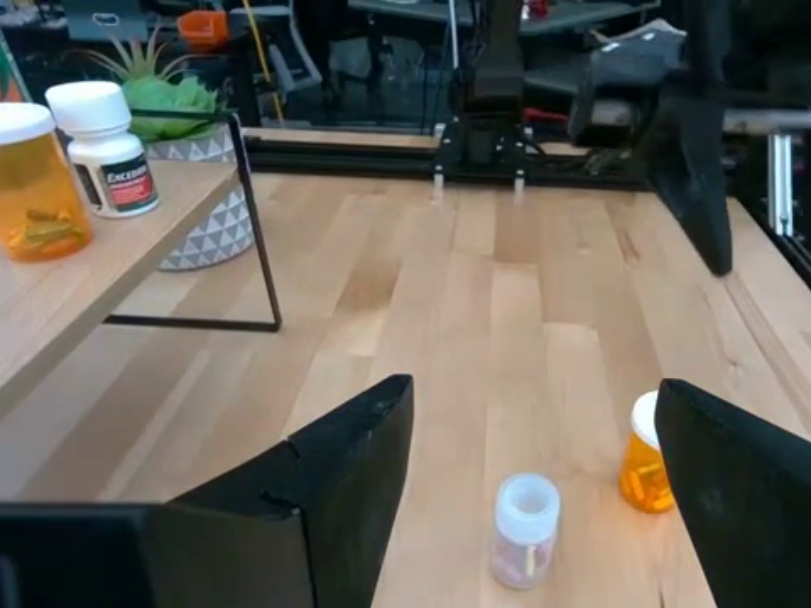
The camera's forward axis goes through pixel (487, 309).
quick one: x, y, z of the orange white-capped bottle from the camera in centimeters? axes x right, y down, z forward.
(9.3, 10.2, 32.7)
